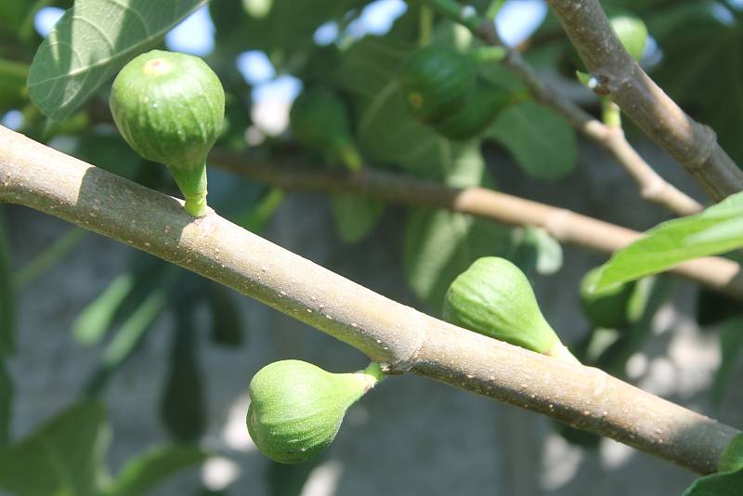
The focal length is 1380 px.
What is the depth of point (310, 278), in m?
0.356
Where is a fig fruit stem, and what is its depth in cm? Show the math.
Pixel: (189, 189)
Opposite edges: (185, 167), (202, 215)
Size in pixels = sqrt((202 - 185)^2 + (215 - 167)^2) = 51 px
True size: about 1.3 cm
Depth = focal length * true size / size in pixels = 1380 * 1.3 / 51 = 35.2 cm
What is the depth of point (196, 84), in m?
0.355
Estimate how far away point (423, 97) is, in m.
0.498
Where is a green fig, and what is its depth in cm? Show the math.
Pixel: (172, 115)
Opposite edges: (148, 52), (205, 210)
Size in pixels = sqrt((205 - 148)^2 + (210 - 52)^2) = 168 px
True size: about 4.3 cm
Depth = focal length * true size / size in pixels = 1380 * 4.3 / 168 = 35.3 cm
